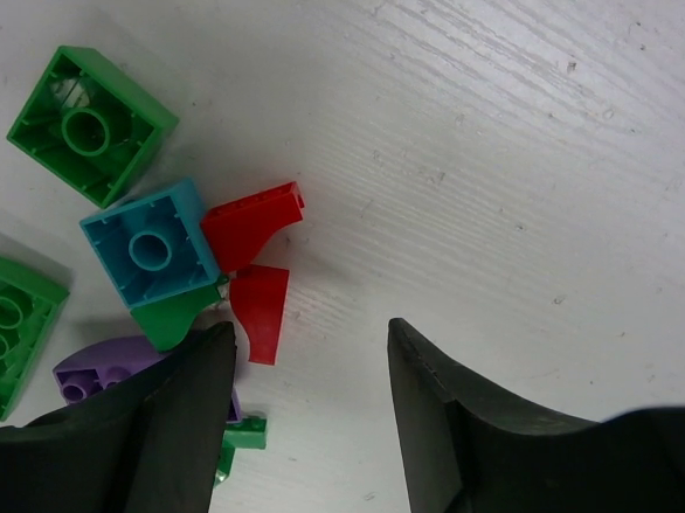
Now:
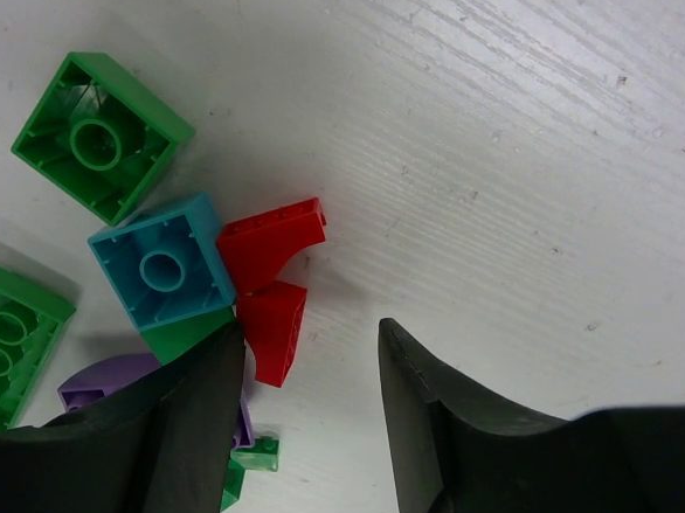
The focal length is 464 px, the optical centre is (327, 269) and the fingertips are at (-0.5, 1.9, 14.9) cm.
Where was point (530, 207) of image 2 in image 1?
[494, 186]
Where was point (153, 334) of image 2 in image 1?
[143, 312]
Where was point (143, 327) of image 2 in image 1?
[132, 305]
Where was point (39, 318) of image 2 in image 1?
[34, 302]
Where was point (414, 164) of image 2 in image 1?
[384, 148]
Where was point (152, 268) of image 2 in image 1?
[140, 248]
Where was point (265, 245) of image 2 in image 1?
[247, 226]
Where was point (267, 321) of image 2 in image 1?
[252, 302]
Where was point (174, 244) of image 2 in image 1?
[161, 225]
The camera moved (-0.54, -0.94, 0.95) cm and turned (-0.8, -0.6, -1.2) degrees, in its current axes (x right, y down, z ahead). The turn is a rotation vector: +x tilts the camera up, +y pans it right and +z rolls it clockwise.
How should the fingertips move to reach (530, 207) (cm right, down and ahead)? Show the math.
Match in image 1: (494, 186)
Lens distortion: small
With the camera's turn undone = (494, 186) rotated by (0.8, 0.6, 1.2) degrees = (502, 183)
Parallax in x = 502 - 530 = -28 px
Pixels from centre = 502 - 327 = 175 px
Depth = (focal length · move right - pixels from centre · move ahead) / parallax = (464 · (-0.54) - 175 · 0.95) / (-28) = (-250.56 - 166.25) / (-28) = -416.81 / (-28) = 14.9 cm
Right of the camera = (x - centre x) · depth / focal length = (530 - 327) · 14.9 / 464 = 6.5 cm
Down from the camera = (y - centre y) · depth / focal length = (207 - 269) · 14.9 / 464 = -2.0 cm
Offset = (right, down, depth) - fingertips = (6.5, -2.0, 14.9) - (-0.5, 1.9, 14.9) = (7.0, -3.9, 0.0) cm
Between the fingers? no
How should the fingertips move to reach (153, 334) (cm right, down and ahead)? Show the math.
Match in image 1: (143, 312)
Lens distortion: small
With the camera's turn undone = (143, 312) rotated by (0.8, 0.6, 1.2) degrees = (148, 302)
Parallax in y = 302 - 334 = -32 px
Pixels from centre = 302 - 269 = 33 px
Depth = (focal length · move down - pixels from centre · move ahead) / parallax = (464 · (-0.94) - 33 · 0.95) / (-32) = (-436.16 - 31.35) / (-32) = -467.51 / (-32) = 14.6 cm
Right of the camera = (x - centre x) · depth / focal length = (153 - 327) · 14.6 / 464 = -5.5 cm
Down from the camera = (y - centre y) · depth / focal length = (334 - 269) · 14.6 / 464 = 2.0 cm
Offset = (right, down, depth) - fingertips = (-5.5, 2.0, 14.6) - (-0.5, 1.9, 14.9) = (-5.0, 0.1, -0.3) cm
Between the fingers? maybe
